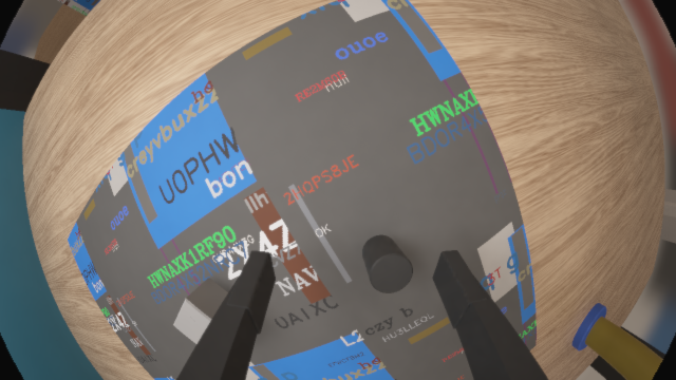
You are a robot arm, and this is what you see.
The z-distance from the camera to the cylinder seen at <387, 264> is four inches.
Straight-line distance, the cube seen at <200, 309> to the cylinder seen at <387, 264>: five inches.
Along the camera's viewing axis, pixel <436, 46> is five inches out.
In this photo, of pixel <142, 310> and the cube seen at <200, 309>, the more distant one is pixel <142, 310>.
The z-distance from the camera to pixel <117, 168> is six inches.
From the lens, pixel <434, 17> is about five inches away.
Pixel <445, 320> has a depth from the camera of six inches.
